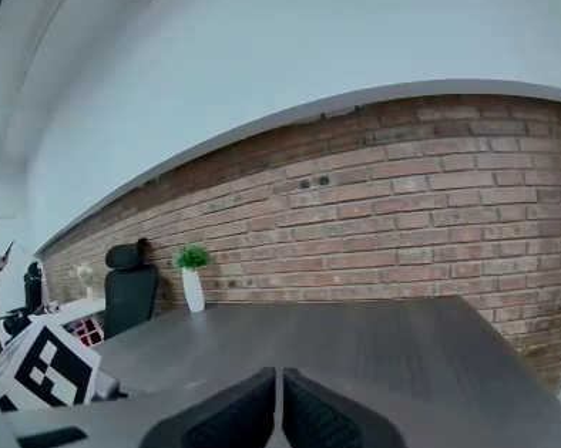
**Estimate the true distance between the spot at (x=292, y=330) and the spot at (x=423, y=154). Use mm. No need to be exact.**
704

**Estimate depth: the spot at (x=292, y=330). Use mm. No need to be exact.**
563

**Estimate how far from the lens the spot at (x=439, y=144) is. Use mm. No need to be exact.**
619

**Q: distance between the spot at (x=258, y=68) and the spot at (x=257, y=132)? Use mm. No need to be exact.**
231

